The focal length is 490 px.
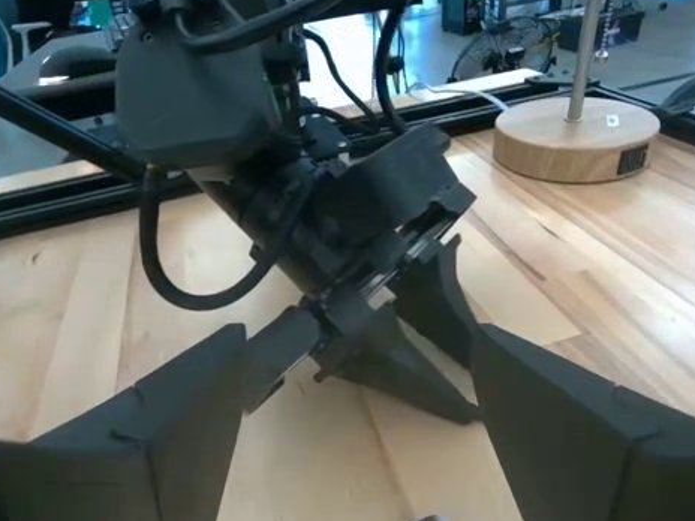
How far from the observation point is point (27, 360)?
1.028ft

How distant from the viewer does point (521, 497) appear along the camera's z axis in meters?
0.088

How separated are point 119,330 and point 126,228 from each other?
0.154 m

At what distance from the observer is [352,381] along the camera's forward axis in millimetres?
269

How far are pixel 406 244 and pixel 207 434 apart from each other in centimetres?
19.3

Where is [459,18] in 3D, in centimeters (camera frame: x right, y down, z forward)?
(92.1, -201.2, 410.5)

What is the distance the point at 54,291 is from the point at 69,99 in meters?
0.452

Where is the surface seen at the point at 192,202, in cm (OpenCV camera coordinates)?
(-15.7, -5.8, 48.2)

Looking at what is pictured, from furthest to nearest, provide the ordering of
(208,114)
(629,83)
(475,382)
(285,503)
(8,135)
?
(8,135), (629,83), (285,503), (208,114), (475,382)

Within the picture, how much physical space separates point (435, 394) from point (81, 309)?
269mm

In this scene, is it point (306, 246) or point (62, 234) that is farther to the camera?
point (62, 234)

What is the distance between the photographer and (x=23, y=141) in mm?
3273

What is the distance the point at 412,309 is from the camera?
0.946 feet

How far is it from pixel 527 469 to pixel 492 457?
160 mm

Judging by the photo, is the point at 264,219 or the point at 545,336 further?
the point at 545,336

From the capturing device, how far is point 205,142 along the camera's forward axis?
176 millimetres

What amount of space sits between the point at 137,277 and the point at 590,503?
1.225ft

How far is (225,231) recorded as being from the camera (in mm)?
428

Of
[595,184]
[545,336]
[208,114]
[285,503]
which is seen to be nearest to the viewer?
[208,114]

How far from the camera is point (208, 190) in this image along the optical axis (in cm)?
22.8

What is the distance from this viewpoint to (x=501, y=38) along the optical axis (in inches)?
116.48

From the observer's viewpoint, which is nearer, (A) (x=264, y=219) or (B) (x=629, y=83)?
(A) (x=264, y=219)

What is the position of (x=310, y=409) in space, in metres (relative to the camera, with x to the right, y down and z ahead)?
(-0.020, 0.081, 0.263)
